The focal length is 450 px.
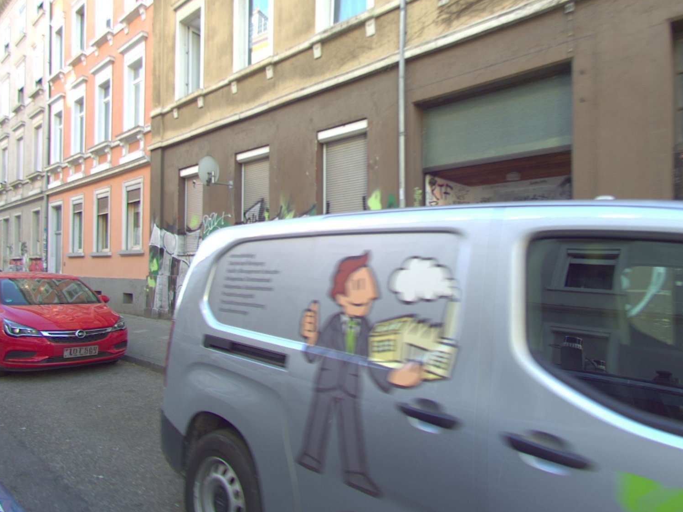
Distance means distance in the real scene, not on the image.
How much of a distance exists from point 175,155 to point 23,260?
44.3ft

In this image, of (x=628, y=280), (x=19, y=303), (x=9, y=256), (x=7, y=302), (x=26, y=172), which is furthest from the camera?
(x=9, y=256)

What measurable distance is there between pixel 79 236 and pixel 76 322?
454 inches

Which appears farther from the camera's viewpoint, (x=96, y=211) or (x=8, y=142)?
(x=8, y=142)

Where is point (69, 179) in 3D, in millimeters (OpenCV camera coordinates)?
(-9638, -2628, 16166)

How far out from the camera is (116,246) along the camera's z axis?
13.6 metres

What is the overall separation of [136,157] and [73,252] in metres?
5.90

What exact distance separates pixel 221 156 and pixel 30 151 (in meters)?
14.7

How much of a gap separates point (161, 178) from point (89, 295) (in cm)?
483

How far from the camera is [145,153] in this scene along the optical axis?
12567 mm

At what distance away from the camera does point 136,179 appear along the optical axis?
41.9 ft

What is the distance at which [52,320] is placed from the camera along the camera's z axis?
251 inches

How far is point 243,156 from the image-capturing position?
9525 millimetres

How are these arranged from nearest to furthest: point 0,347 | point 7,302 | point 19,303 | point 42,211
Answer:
point 0,347, point 19,303, point 7,302, point 42,211

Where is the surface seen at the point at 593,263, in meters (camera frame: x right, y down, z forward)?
(0.69, 0.02, 1.24)

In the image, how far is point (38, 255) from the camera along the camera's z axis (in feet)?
61.3

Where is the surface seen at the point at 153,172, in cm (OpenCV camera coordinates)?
(-494, -214, 1198)

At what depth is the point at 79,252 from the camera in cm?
1608

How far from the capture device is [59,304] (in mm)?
7029

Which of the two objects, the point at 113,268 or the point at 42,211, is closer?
the point at 113,268

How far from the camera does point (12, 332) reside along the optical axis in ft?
20.2

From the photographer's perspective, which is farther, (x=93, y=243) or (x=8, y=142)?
(x=8, y=142)

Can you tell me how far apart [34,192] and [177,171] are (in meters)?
11.6
